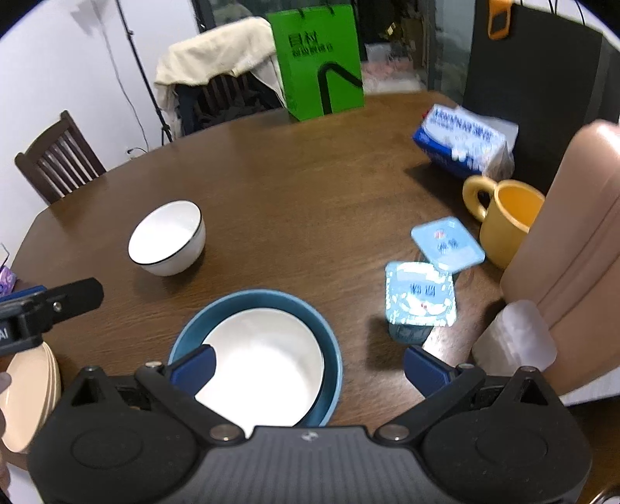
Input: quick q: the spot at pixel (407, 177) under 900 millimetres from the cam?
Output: Yes.
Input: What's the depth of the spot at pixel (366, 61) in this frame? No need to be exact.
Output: Around 2829 millimetres.
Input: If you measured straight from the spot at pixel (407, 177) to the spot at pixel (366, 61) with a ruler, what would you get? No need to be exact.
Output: Around 3591 millimetres.
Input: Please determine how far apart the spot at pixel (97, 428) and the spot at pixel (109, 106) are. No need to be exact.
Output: Around 1847 millimetres.
